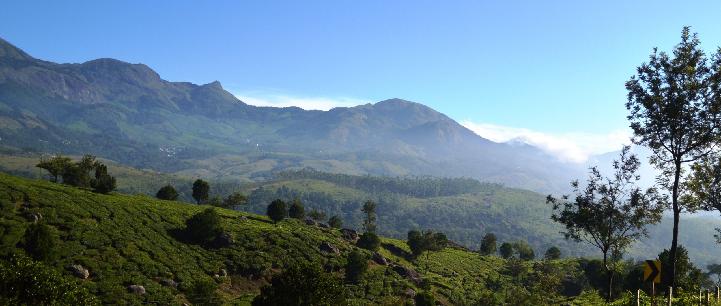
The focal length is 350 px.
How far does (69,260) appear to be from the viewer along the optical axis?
39750mm

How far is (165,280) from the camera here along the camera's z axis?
44.3 meters

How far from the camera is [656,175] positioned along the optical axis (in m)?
27.9

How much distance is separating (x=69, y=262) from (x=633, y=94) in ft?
188

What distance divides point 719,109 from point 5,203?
70633mm

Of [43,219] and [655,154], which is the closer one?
[655,154]

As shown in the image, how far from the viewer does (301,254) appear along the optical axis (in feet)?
199

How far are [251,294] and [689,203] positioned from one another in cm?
4724

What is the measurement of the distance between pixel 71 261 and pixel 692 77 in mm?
60016

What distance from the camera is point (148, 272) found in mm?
44188

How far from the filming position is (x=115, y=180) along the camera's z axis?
2621 inches

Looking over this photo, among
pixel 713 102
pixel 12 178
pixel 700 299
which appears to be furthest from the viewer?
pixel 12 178

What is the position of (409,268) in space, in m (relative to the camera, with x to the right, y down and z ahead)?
(9.95, 23.24, 71.69)

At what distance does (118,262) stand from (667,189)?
5688 centimetres

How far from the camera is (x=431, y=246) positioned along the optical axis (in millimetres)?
78625

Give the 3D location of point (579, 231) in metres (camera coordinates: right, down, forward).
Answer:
(21.78, 7.84, 35.28)

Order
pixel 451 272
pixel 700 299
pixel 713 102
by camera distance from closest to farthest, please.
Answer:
1. pixel 700 299
2. pixel 713 102
3. pixel 451 272

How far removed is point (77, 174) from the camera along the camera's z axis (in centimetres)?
7338

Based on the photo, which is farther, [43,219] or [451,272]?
[451,272]

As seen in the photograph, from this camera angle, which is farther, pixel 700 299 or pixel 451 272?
pixel 451 272

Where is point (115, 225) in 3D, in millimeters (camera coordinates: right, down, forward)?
(-34822, 10366, 50469)

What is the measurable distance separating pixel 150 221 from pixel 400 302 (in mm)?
40908

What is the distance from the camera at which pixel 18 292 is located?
2109 centimetres
